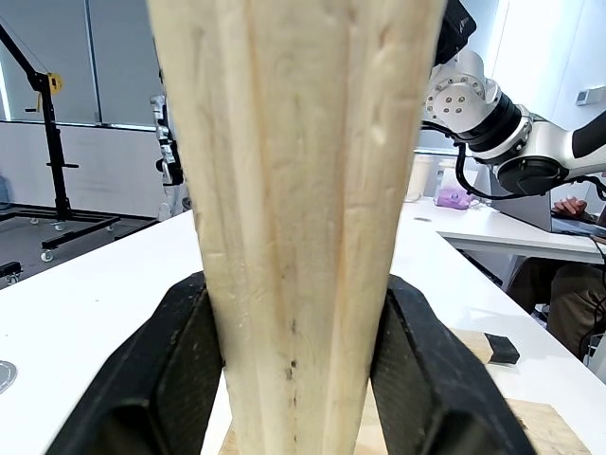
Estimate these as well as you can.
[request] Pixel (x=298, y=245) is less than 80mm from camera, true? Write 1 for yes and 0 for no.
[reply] 1
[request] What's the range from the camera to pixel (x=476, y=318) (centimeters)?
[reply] The depth is 41.6cm.
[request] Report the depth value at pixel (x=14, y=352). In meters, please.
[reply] Roughly 0.261m.
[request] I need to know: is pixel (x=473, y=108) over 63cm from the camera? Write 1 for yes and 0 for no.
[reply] 0
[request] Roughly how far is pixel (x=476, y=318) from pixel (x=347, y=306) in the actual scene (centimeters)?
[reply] The distance is about 43.5cm.
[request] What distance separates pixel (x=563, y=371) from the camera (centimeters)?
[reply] The camera is 32.6cm from pixel (x=563, y=371).
